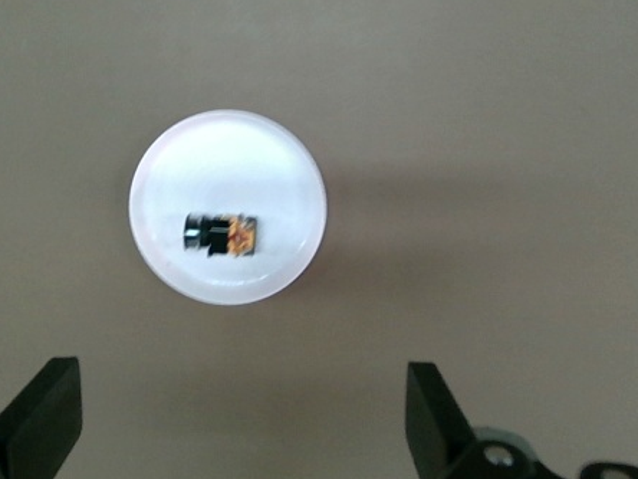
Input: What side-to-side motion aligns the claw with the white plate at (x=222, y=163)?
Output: left: 0.045 m
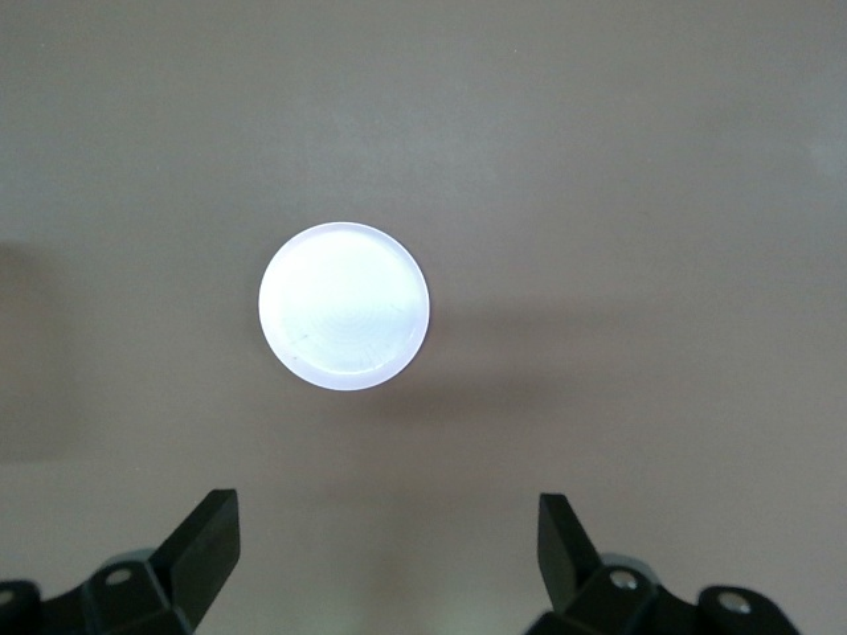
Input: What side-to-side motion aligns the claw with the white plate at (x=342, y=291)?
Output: left: 0.078 m
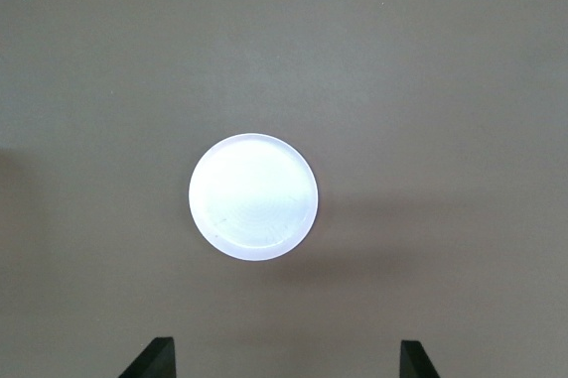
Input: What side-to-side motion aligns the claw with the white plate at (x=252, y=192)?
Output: left: 0.077 m
